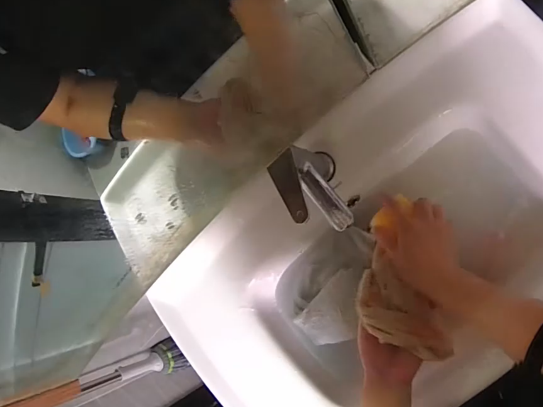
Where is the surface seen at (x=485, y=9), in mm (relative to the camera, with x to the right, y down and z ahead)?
(300, -299, 463)

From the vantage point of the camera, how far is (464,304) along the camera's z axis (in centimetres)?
41.2

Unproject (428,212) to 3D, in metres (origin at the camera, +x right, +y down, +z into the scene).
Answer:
(0.206, 0.012, 0.477)

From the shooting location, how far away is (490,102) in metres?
0.48

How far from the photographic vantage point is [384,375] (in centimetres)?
43.0

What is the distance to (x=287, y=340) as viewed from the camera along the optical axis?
2.054 feet

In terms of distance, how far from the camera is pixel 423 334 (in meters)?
0.42

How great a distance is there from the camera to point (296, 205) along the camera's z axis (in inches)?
16.37

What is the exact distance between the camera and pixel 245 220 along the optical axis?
2.023ft

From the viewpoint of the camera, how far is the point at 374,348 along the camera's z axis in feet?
1.45

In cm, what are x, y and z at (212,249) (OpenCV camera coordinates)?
(-10.3, 7.5, 64.3)

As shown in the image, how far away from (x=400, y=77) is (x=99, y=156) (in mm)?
1723

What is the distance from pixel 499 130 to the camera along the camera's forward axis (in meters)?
0.48
